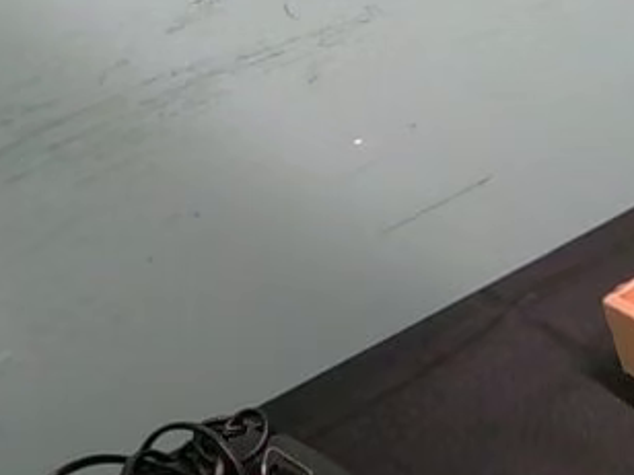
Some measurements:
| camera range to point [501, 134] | 76.3 cm |
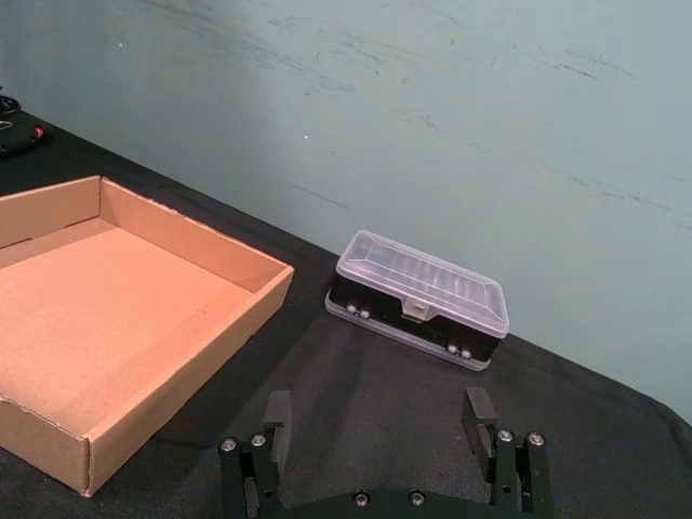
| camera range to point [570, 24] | 54.5 cm |
